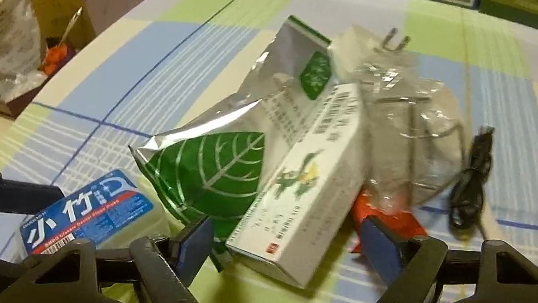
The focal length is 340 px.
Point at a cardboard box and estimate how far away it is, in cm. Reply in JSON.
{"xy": [283, 237], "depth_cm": 14.4}
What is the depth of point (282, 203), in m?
0.162
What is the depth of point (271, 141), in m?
0.187
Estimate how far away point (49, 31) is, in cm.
88.6
